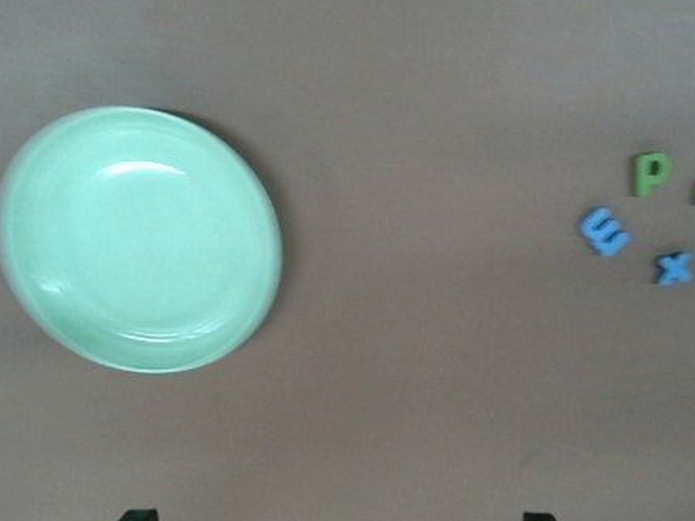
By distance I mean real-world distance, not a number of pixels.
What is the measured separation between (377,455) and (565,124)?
0.318 metres

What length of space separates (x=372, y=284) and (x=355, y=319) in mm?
33

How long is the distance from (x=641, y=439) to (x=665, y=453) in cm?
3.0

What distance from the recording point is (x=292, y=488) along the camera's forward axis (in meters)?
0.546

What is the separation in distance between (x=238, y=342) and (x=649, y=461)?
15.44 inches

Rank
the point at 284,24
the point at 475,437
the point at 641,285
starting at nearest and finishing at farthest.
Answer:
the point at 284,24 → the point at 641,285 → the point at 475,437

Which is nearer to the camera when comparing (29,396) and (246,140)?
(246,140)

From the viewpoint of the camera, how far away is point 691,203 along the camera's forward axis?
48.2 cm

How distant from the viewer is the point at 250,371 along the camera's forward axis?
51.5cm

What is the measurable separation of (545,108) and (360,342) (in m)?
0.233

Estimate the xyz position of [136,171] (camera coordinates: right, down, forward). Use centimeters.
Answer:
(-15.5, -6.5, 46.8)

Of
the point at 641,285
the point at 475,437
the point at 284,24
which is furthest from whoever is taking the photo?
the point at 475,437

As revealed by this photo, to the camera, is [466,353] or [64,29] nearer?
[64,29]

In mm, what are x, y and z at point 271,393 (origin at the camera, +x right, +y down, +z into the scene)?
(-65, 114, 521)

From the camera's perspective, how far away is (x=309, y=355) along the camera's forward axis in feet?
1.678

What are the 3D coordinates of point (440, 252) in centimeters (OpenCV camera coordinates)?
(7.5, -0.6, 49.0)

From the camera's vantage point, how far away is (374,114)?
0.463 meters

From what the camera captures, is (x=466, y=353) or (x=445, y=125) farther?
(x=466, y=353)

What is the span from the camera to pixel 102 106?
462 mm

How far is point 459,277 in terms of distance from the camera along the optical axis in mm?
496

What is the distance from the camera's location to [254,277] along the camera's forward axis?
48.2cm

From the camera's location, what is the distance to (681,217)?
485 millimetres

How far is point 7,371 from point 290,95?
326 mm
